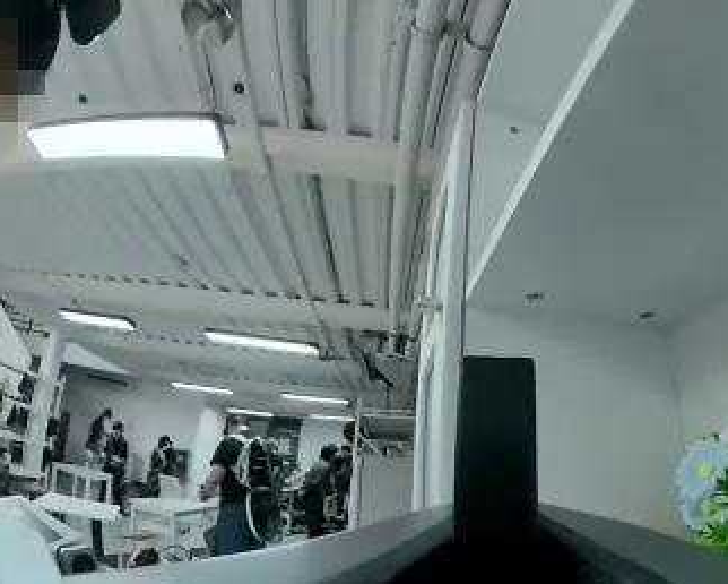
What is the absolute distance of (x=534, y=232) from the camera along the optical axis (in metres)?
0.20

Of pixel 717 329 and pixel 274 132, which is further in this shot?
pixel 274 132

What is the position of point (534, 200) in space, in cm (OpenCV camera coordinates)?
(9.5, -5.7, 18.2)

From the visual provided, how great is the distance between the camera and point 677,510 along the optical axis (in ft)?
0.62

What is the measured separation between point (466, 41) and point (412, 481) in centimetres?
252.9

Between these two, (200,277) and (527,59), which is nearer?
(527,59)

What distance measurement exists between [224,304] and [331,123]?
2.33 m

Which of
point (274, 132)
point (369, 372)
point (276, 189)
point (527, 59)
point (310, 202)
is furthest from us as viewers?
point (369, 372)

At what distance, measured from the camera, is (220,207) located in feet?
8.04

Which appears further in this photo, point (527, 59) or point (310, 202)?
point (310, 202)

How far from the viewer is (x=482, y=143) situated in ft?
1.37

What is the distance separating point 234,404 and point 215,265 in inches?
89.16

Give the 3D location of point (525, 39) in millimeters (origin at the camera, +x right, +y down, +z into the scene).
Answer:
(166, -318, 345)

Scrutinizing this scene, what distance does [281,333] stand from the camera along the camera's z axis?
12.654 feet

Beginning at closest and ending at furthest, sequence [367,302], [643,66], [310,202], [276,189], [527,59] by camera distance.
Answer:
1. [643,66]
2. [527,59]
3. [276,189]
4. [310,202]
5. [367,302]

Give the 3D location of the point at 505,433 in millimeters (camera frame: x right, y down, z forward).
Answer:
(35, 37, 79)

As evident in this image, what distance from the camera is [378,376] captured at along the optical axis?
381.1 cm

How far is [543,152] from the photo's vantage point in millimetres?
154

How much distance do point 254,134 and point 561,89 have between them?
157.6cm

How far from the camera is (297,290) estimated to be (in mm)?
3336

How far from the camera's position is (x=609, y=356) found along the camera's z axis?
10.76 inches

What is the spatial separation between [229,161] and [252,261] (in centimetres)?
133.7

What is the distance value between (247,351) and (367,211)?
2.50 meters
